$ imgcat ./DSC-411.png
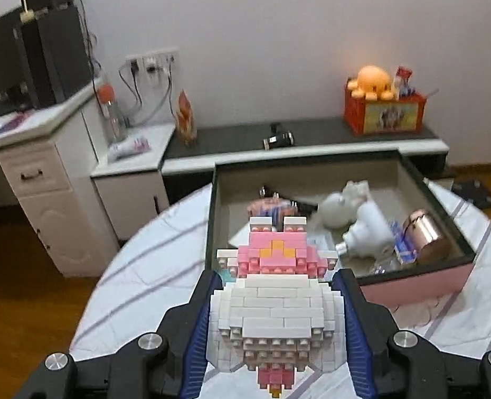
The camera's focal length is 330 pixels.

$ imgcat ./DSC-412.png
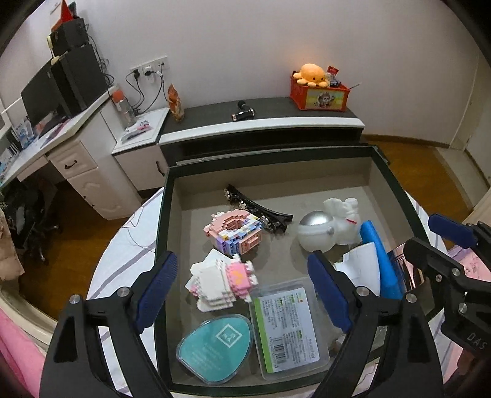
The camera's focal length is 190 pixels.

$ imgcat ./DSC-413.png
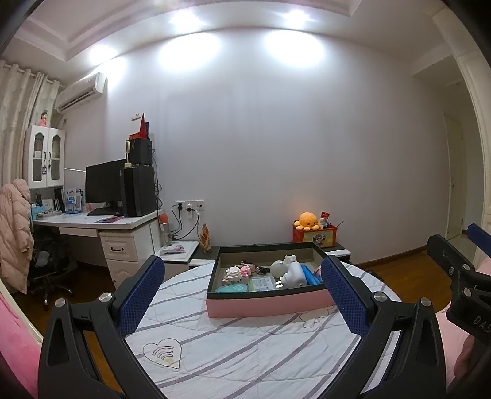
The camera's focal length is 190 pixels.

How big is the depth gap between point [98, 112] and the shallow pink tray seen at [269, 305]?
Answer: 1133 millimeters farther.
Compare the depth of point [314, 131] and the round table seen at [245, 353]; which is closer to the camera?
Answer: Closer: the round table seen at [245, 353]
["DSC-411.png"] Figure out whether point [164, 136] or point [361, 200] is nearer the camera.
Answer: Pretty sure it's point [361, 200].
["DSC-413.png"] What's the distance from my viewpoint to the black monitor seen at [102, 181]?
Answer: Depth: 1345 millimeters.
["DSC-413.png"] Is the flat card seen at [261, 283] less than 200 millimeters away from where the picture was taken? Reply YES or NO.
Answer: NO
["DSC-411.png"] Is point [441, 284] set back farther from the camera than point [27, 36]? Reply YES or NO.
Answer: NO
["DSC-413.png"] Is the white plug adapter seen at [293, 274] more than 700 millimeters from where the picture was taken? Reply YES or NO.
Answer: NO
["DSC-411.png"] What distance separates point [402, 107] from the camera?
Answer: Point [402, 107] sits about 1216 millimeters away.
